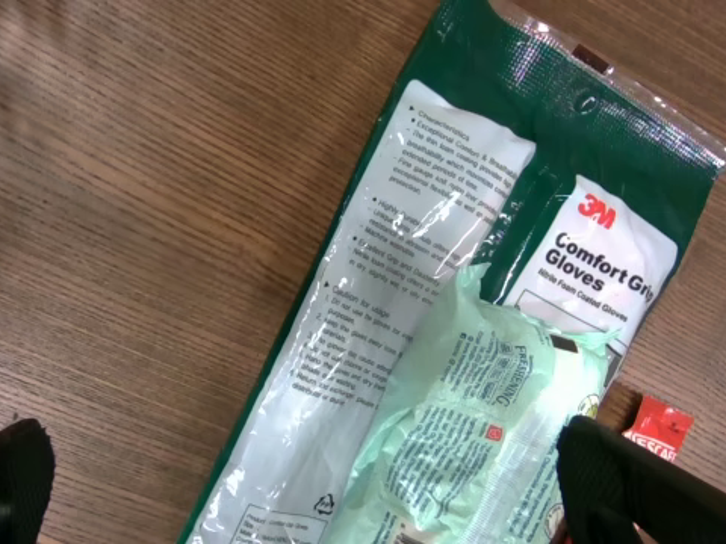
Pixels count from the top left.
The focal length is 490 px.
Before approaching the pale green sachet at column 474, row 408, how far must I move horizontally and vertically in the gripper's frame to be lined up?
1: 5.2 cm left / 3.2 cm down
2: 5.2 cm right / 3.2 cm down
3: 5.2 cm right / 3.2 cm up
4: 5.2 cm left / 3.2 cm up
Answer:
2
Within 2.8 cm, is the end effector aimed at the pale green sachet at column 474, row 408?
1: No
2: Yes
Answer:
1
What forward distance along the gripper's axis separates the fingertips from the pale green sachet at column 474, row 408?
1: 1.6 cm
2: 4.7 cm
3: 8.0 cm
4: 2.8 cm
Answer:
2
